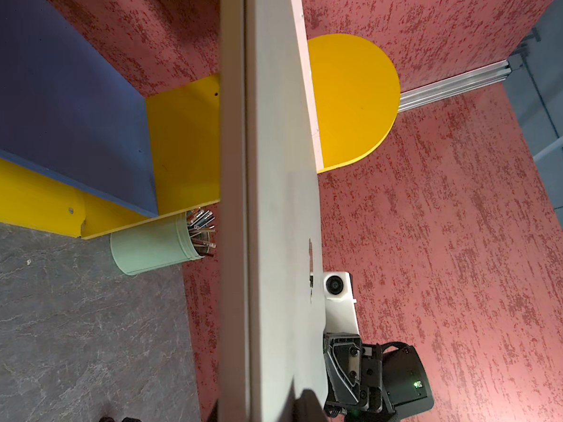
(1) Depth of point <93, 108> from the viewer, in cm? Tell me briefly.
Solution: The distance from the camera to point <93, 108> is 40.1 centimetres.
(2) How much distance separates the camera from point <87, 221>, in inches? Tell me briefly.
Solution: The camera is separated from point <87, 221> by 20.4 inches.
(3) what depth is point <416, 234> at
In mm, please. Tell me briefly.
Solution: The z-distance from the camera to point <416, 234> is 834 millimetres.
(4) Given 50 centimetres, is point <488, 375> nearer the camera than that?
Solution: no
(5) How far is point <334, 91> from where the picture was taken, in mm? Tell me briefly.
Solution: Point <334, 91> has a depth from the camera of 490 millimetres.
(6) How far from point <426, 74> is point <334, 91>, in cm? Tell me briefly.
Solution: The 3D distance between point <334, 91> and point <426, 74> comes to 46.2 centimetres.
